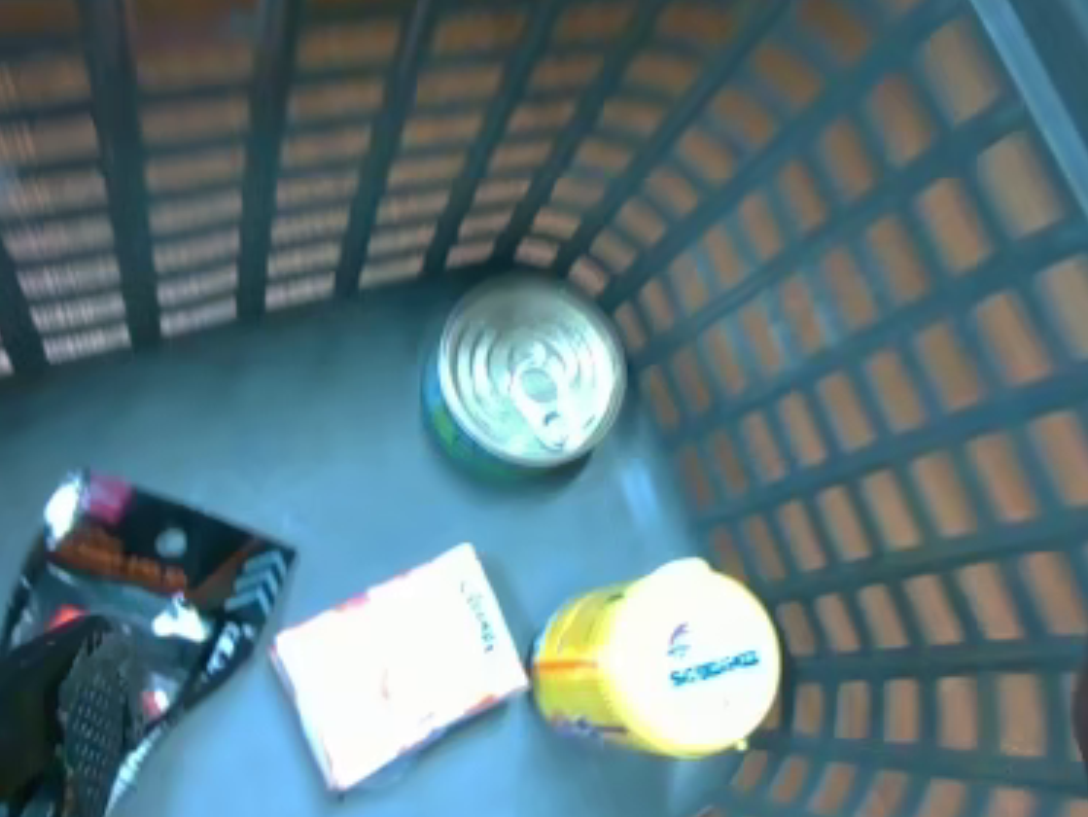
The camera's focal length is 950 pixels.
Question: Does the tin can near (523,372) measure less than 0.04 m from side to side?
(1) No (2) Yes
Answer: (1) No

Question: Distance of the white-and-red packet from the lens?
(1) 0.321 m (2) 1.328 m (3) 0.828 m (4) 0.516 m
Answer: (1) 0.321 m

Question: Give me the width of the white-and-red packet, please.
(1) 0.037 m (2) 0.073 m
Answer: (2) 0.073 m

